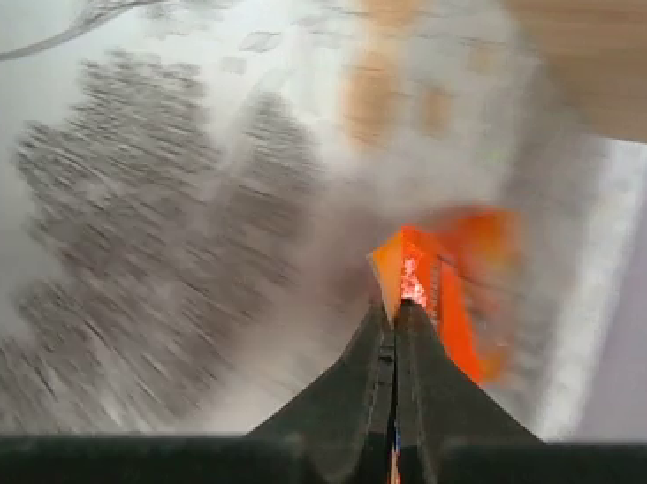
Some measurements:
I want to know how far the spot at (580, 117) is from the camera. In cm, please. 36.9
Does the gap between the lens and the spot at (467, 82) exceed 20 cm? yes
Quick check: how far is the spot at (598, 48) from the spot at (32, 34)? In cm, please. 22.3
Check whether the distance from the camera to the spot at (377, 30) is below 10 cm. no
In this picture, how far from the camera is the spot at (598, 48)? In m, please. 0.276
